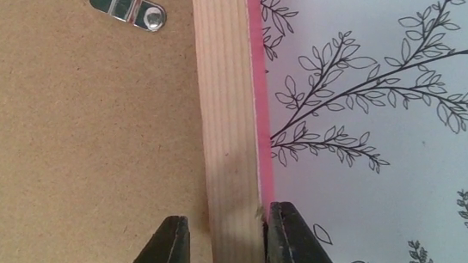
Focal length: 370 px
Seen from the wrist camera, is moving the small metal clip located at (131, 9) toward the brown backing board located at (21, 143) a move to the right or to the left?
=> left
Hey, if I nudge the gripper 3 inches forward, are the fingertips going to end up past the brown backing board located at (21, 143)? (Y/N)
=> Y
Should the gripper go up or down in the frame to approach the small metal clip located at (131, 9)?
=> up
